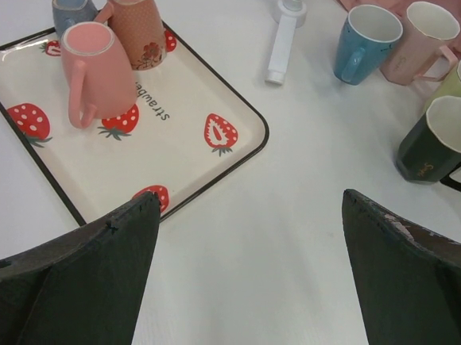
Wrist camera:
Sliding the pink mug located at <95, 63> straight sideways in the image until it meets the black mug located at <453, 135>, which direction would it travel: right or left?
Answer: right
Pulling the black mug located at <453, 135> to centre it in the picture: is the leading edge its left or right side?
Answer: left
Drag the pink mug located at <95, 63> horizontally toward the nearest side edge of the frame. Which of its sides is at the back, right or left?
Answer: right
